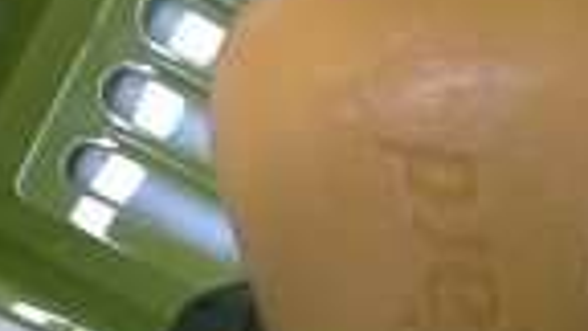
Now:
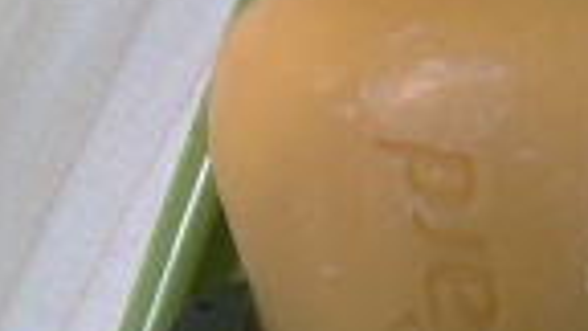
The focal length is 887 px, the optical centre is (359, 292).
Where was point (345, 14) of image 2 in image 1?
moved
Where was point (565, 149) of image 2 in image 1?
moved
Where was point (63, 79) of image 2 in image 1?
out of view
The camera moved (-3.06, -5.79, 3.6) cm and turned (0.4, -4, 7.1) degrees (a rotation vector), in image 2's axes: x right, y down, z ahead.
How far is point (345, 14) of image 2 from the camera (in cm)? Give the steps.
In image 1: it moved, so can't triangulate
Depth ≈ 7.6 cm
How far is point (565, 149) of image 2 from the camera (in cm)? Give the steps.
In image 1: it moved, so can't triangulate
Depth ≈ 7.4 cm
